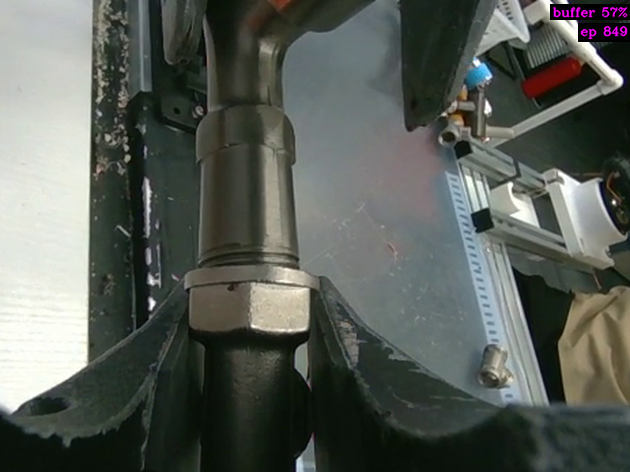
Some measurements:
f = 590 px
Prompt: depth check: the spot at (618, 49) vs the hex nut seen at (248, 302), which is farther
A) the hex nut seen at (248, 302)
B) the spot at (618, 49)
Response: B)

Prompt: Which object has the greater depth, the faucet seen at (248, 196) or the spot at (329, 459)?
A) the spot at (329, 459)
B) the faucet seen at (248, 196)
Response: B)

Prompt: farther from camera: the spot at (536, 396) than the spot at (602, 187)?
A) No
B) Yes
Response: A)

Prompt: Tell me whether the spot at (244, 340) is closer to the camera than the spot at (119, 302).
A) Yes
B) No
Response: A)

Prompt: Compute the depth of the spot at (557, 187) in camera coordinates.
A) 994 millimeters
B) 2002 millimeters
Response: A)

